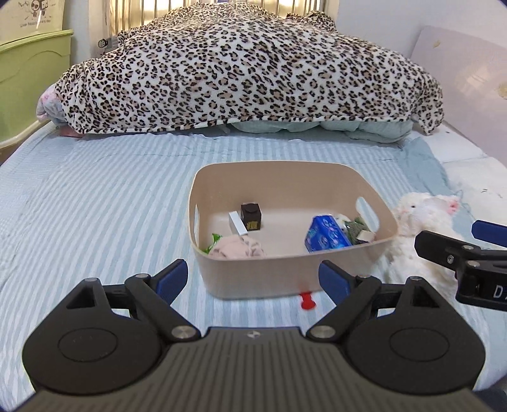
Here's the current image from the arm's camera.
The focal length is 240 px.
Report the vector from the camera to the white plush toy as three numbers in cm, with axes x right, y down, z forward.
(28.6, 2.7, 32.9)
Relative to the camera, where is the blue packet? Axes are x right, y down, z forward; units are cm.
(11.2, 4.4, 35.1)
